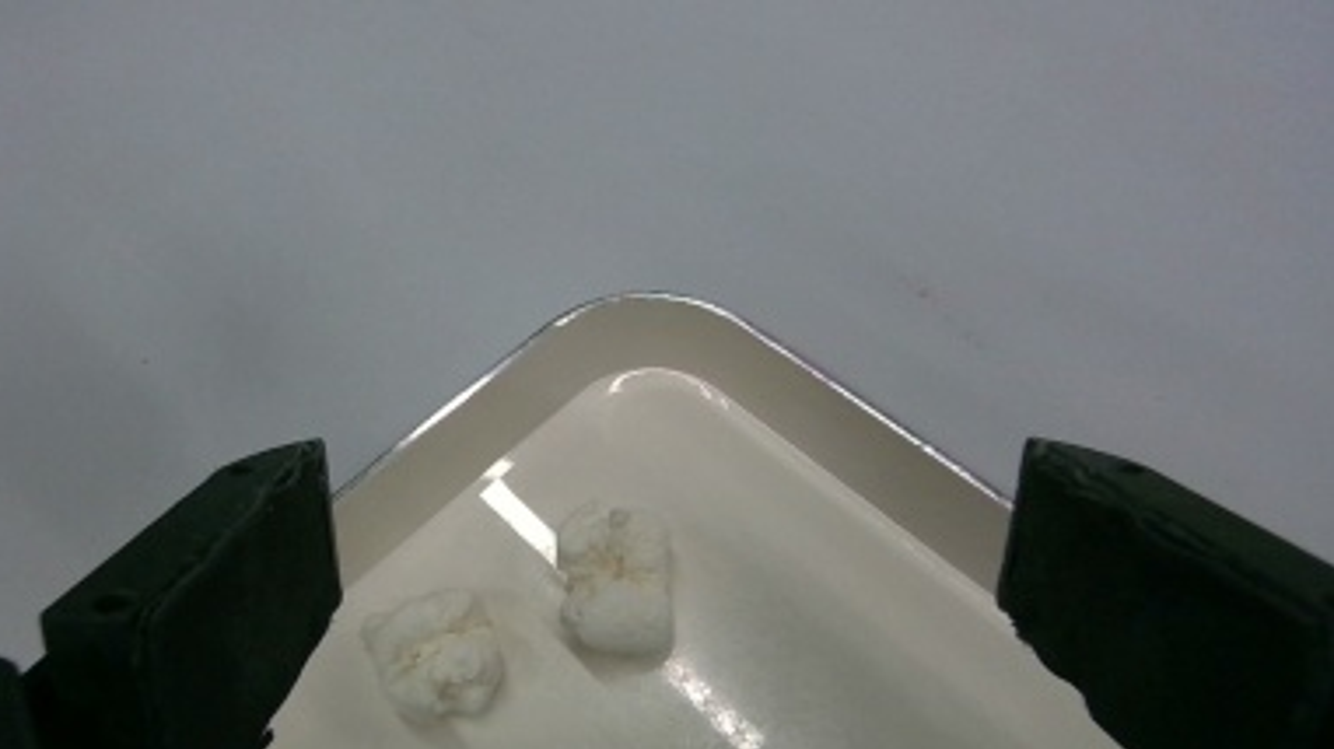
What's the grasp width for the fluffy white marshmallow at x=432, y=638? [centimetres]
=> About 2.0 centimetres
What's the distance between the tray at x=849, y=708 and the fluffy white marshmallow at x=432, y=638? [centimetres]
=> About 7.4 centimetres
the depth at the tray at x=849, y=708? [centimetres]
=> About 13.1 centimetres
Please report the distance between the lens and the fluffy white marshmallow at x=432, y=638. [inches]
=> About 5.3 inches
